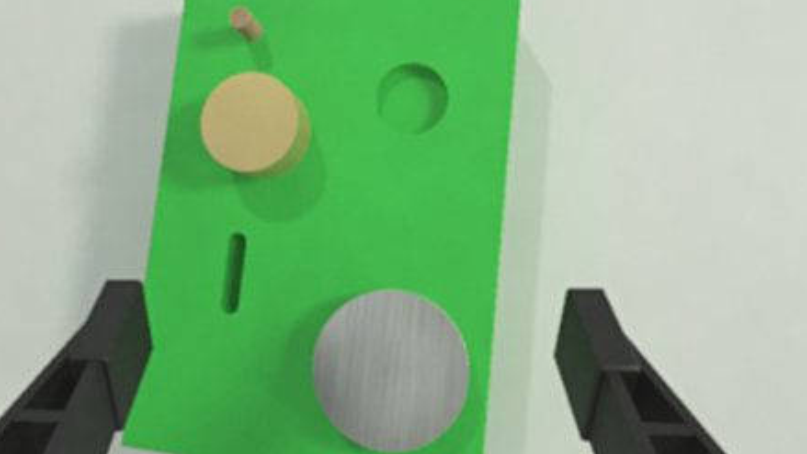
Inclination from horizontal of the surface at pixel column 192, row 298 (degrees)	0
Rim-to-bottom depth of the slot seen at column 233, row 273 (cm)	0.8
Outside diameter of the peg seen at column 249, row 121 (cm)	2.4
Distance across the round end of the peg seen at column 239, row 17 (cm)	0.5
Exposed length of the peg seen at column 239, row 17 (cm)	1.2
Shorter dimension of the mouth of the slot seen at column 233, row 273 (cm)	0.5
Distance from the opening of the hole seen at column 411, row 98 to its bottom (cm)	0.4
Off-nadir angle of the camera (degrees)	5
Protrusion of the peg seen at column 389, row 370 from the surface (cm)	0.9
